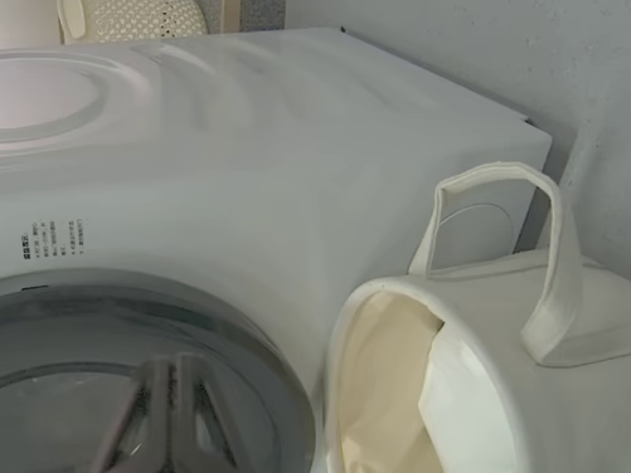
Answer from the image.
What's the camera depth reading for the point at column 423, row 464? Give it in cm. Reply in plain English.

Judging by eye, the point at column 423, row 464 is 63.5 cm from the camera.

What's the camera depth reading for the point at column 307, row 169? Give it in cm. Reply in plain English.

Judging by eye, the point at column 307, row 169 is 50.7 cm from the camera.

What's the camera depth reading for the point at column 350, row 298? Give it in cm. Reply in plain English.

Judging by eye, the point at column 350, row 298 is 54.1 cm from the camera.

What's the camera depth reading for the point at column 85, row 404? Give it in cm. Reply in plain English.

Judging by eye, the point at column 85, row 404 is 52.4 cm from the camera.

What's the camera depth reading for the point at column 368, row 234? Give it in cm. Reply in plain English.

Judging by eye, the point at column 368, row 234 is 55.2 cm from the camera.

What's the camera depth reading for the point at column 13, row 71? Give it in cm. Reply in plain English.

Judging by eye, the point at column 13, row 71 is 65.5 cm from the camera.

